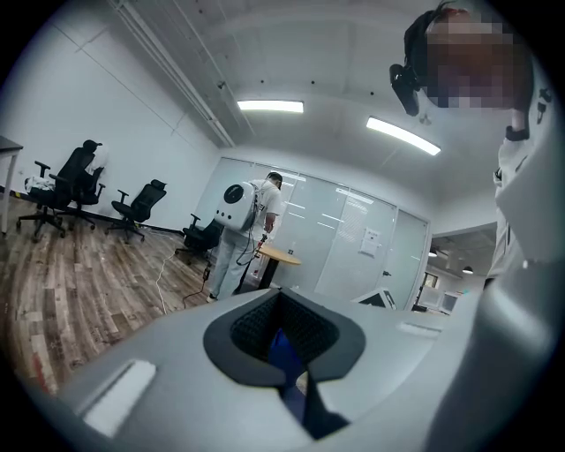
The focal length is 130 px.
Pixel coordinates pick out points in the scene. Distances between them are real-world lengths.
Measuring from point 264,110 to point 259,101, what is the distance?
1.137m

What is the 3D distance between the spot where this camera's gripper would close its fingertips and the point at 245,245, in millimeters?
1219

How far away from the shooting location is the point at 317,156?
277.5 centimetres

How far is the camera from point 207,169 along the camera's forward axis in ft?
10.385

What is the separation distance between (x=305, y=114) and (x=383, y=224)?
290.6 centimetres

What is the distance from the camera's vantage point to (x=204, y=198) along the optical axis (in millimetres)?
3159

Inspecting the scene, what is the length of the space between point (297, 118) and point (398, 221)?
3.184 metres

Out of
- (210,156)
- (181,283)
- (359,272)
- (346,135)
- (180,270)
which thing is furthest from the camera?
(210,156)

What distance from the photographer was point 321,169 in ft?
8.850

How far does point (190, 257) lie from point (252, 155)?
8.869 feet

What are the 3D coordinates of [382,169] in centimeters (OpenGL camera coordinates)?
(232.5, 119.7, -240.7)

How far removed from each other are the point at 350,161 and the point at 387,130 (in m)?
1.249

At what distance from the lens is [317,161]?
2756 millimetres

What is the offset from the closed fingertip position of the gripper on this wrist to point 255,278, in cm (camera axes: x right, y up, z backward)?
(-43.7, -98.6, -227.6)

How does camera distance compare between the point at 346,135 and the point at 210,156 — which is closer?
the point at 346,135

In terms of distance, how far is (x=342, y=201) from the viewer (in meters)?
2.488

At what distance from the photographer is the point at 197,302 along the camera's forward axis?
3.820 ft

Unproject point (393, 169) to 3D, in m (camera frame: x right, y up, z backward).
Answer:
(2.612, 1.221, -2.353)

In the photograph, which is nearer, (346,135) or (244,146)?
(346,135)

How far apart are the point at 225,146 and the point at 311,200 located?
288.2cm

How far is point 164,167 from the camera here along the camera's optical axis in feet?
7.095

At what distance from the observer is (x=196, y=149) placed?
2736 millimetres

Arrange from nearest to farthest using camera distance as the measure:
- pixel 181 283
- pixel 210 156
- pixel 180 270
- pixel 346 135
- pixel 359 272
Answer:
pixel 181 283 → pixel 180 270 → pixel 359 272 → pixel 346 135 → pixel 210 156

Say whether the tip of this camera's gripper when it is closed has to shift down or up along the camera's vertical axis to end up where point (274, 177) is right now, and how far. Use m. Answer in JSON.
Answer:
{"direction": "up", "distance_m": 0.563}

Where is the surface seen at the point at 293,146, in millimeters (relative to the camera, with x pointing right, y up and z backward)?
(366, 1846, -2938)

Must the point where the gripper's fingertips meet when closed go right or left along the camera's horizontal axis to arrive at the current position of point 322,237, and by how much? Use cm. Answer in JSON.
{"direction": "right", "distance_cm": 83.2}

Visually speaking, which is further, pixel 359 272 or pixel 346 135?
pixel 346 135
